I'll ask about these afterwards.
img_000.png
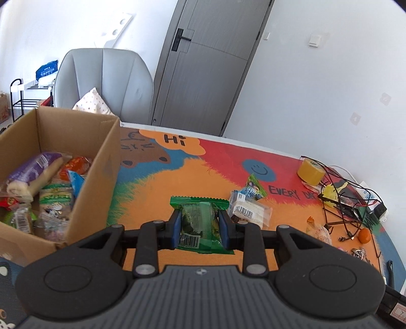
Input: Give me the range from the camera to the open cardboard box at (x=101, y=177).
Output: around 17.4 centimetres
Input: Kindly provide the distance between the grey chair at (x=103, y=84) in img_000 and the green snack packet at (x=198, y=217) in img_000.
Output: around 83.5 centimetres
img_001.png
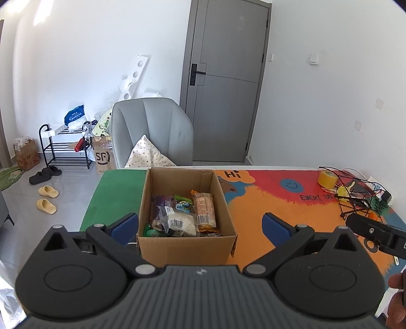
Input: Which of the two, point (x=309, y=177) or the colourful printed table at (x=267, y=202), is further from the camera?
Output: point (x=309, y=177)
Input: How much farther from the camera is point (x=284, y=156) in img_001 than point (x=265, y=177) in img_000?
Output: 110.9 centimetres
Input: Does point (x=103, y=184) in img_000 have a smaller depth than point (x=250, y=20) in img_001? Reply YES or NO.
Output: YES
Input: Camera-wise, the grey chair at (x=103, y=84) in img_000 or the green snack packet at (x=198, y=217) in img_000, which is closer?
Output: the green snack packet
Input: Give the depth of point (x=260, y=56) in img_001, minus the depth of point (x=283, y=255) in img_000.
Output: 165.7 centimetres
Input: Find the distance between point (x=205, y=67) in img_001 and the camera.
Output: around 173.2 centimetres
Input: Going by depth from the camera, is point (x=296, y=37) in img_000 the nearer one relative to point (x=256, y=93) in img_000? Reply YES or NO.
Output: YES
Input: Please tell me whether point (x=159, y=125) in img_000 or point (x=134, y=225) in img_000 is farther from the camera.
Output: point (x=159, y=125) in img_000
